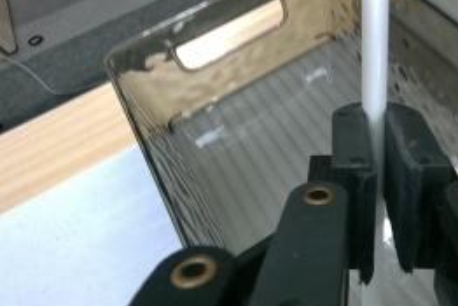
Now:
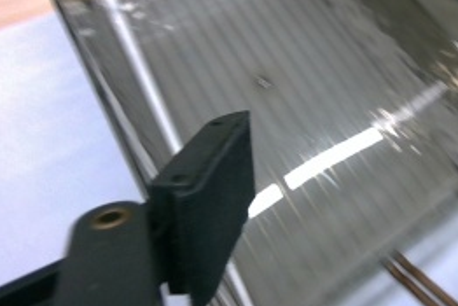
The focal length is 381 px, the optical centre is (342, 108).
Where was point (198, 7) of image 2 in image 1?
[270, 119]
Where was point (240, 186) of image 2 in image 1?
on the gripper
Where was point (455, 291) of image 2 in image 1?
out of view
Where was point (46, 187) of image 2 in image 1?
out of view
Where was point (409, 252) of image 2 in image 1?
out of view
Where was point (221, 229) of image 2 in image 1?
on the gripper
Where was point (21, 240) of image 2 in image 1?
out of view
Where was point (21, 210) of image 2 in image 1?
out of view
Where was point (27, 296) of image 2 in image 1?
on the gripper
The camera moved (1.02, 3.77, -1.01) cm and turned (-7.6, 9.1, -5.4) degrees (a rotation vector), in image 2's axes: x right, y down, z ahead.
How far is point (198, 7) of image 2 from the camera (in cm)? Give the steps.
Same point in image 1: (270, 119)
Lens distortion: small
With the camera's turn undone = (270, 119) rotated by (7.6, -9.1, 5.4) degrees = (206, 57)
Parallax in y = 57 − 7 = 50 px
Pixels from centre = 57 − 108 = -51 px
Depth = (focal length × move down − pixels from centre × move ahead) / parallax = (381 × 3.77 − (-51) × (-1.01)) / 50 = (1436.37 − 51.51) / 50 = 1384.86 / 50 = 27.7 cm
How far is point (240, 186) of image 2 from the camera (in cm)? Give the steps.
Same point in image 1: it moves with the camera, so can't triangulate
Depth by eye ≈ 8.7 cm
